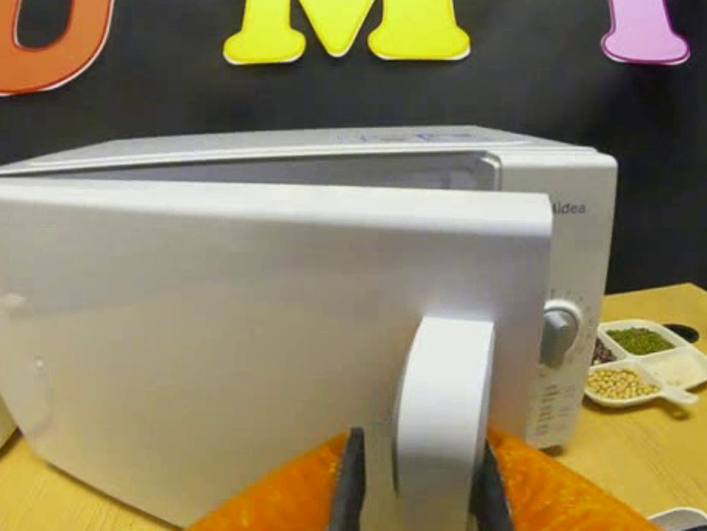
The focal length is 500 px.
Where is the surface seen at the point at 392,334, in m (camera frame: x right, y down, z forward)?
(0.012, 0.024, 0.150)

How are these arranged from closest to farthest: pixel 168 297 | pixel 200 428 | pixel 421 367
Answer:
pixel 421 367 → pixel 168 297 → pixel 200 428

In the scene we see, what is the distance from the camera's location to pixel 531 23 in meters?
0.618

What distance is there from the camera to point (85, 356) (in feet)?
0.649

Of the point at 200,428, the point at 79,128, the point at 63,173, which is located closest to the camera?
the point at 200,428

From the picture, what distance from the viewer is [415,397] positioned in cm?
12.2

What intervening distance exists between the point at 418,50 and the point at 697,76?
1.558ft

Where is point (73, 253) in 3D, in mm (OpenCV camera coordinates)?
(-114, -3, 175)

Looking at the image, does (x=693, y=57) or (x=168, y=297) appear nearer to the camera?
(x=168, y=297)

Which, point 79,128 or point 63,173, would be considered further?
point 79,128

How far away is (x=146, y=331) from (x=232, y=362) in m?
0.038

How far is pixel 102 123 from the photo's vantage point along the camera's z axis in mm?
600

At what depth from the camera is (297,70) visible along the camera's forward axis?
628mm

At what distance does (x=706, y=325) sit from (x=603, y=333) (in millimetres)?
153

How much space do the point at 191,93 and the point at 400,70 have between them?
299 mm

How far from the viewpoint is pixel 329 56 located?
24.76 inches

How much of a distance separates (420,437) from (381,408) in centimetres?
4.3

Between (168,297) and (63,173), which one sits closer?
(168,297)

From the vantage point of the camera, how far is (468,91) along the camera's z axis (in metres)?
0.654

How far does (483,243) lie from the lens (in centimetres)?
13.4

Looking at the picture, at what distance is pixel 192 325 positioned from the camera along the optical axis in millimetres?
170

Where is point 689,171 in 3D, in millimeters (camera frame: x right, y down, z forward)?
(547, -166, 653)

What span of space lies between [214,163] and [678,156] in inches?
28.73
